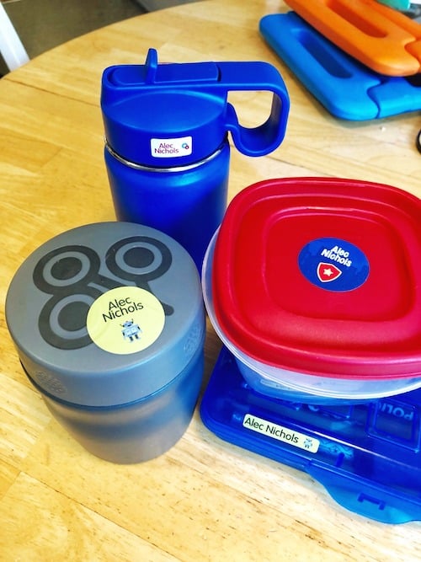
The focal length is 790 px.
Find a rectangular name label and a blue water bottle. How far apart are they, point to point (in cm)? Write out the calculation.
Rectangular name label: at (280, 433), depth ≈ 44.0 cm
Blue water bottle: at (182, 140), depth ≈ 43.2 cm
Gap in the image plane ≈ 17.2 cm
Depth gap = 44.0 - 43.2 = 0.8 cm
Straight-line distance = sqrt(gap in the image plane^2 + depth gap^2) = sqrt(17.2^2 + 0.8^2) = 17.2 cm
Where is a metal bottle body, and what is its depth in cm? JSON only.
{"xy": [173, 196], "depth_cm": 45.8}
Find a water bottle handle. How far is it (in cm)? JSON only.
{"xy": [278, 109], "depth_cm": 48.5}
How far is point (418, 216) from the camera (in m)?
0.449
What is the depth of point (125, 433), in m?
0.408
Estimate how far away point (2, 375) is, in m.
0.478
